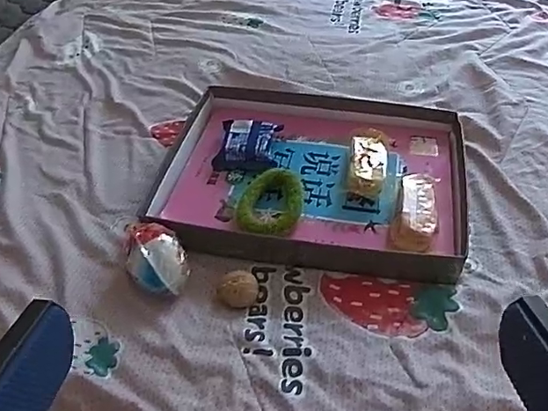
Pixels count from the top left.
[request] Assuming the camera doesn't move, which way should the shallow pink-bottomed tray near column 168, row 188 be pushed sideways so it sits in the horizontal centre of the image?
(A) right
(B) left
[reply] (A) right
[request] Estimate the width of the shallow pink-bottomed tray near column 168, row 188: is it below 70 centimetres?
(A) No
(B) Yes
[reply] (B) Yes
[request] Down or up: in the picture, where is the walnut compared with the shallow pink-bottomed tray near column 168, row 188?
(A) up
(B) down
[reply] (B) down
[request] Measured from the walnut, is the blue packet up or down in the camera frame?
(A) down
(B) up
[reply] (B) up
